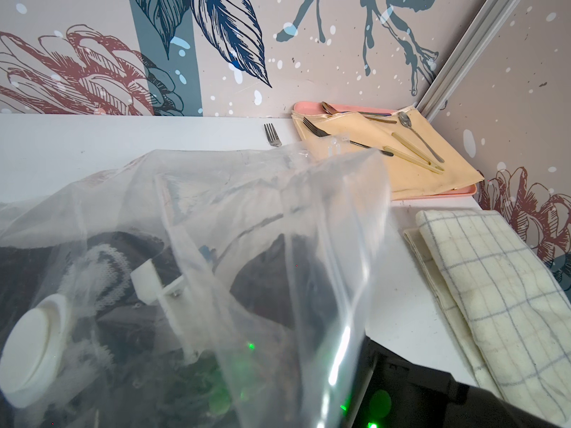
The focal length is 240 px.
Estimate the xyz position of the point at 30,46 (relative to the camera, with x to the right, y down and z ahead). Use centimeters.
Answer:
(-36.6, -22.6, 36.3)

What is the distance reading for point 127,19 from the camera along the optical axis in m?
0.37

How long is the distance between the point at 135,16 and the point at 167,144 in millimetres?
177

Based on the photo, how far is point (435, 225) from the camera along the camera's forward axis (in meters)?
0.36

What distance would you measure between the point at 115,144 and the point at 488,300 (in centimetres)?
59.3

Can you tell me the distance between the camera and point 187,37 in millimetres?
405

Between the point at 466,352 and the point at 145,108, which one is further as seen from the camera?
the point at 145,108

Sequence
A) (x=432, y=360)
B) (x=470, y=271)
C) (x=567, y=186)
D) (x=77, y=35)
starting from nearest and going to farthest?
(x=432, y=360)
(x=470, y=271)
(x=77, y=35)
(x=567, y=186)

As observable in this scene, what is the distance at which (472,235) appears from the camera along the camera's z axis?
367 millimetres

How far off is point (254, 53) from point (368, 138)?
285mm

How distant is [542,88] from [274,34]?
511 mm

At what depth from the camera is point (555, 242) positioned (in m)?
0.43

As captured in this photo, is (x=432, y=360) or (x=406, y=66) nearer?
(x=432, y=360)

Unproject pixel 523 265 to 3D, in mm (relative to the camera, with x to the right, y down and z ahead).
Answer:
(382, 77, 365)

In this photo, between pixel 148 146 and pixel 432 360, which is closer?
pixel 432 360

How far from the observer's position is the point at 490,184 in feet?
1.72

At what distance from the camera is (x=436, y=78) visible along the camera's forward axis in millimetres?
590

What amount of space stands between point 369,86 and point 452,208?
0.33 metres

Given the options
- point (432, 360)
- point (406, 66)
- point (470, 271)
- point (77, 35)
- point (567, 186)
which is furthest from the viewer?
point (406, 66)

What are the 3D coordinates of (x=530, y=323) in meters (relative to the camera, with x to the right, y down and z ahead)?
(0.343, 0.144, 0.319)

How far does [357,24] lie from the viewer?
462 mm

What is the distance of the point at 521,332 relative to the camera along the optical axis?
30.9cm

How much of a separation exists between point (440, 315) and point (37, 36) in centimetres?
68.9
